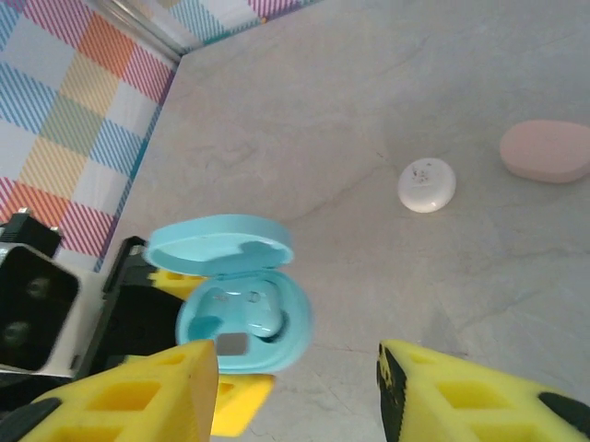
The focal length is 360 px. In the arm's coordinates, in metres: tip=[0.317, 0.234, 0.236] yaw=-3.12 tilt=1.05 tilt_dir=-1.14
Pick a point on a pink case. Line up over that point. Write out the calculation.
Pink case: at (544, 152)
Spot straight below the gripper: (477, 384)
Gap right in the picture ≈ 0.082 m
Gap up in the picture ≈ 0.149 m
Picture right, in the arm's axes = (cos(yaw), sin(yaw)) = (cos(-3.12), sin(-3.12)) = (-1.000, -0.022)
Picture up, in the arm's axes = (-sin(yaw), cos(yaw)) = (0.022, -1.000)
Move = gap right × picture right + gap up × picture up = 0.082 × (-1.000, -0.022) + 0.149 × (0.022, -1.000) = (-0.079, -0.151) m
New position = tip + move = (0.317, 0.234) + (-0.079, -0.151) = (0.238, 0.083) m
Distance to move = √((-0.079)² + (-0.151)²) = 0.170 m
Lined up before the move (within 0.02 m)? 0.170 ≥ 0.02, so no
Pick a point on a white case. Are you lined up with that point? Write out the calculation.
White case: at (426, 184)
Spot straight below the gripper: (477, 384)
Gap right in the picture ≈ -0.003 m
Gap up in the picture ≈ 0.156 m
Picture right, in the arm's axes = (cos(yaw), sin(yaw)) = (cos(-3.12), sin(-3.12)) = (-1.000, -0.022)
Picture up, in the arm's axes = (-sin(yaw), cos(yaw)) = (0.022, -1.000)
Move = gap right × picture right + gap up × picture up = -0.003 × (-1.000, -0.022) + 0.156 × (0.022, -1.000) = (0.006, -0.156) m
New position = tip + move = (0.317, 0.234) + (0.006, -0.156) = (0.323, 0.078) m
Distance to move = √(0.006² + (-0.156)²) = 0.156 m
Lined up (within 0.02 m)? 0.156 ≥ 0.02, so no
